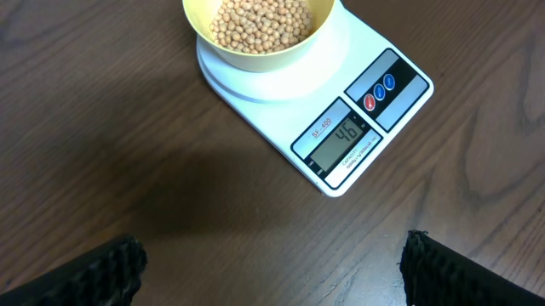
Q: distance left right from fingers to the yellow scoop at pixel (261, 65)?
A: 10 millimeters left
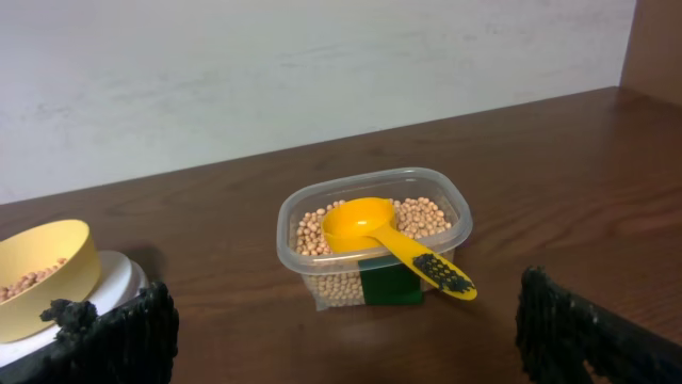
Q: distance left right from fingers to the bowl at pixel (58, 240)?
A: 283 millimeters left
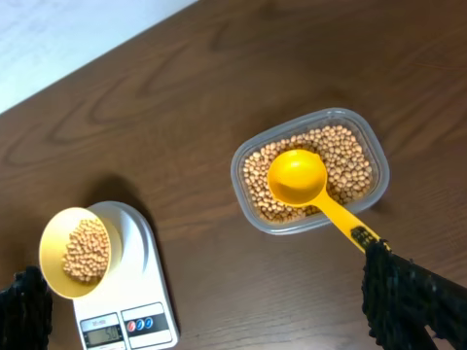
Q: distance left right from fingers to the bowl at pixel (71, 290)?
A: 168 millimeters left
